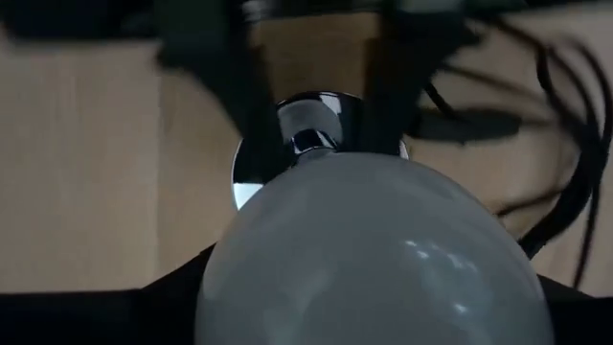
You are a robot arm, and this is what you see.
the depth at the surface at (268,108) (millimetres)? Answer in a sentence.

In camera coordinates, the surface at (268,108) has a depth of 104 millimetres.

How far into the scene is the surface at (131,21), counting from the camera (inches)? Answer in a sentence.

The depth of the surface at (131,21) is 3.4 inches.

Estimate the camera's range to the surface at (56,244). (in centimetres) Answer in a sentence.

The camera sees the surface at (56,244) at a depth of 17.6 centimetres.

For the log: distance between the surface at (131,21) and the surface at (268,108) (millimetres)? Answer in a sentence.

A string stretched from the surface at (131,21) to the surface at (268,108) would measure 45 millimetres.

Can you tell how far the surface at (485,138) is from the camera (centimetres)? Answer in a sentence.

From the lens, the surface at (485,138) is about 17.0 centimetres away.

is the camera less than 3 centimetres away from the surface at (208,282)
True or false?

false

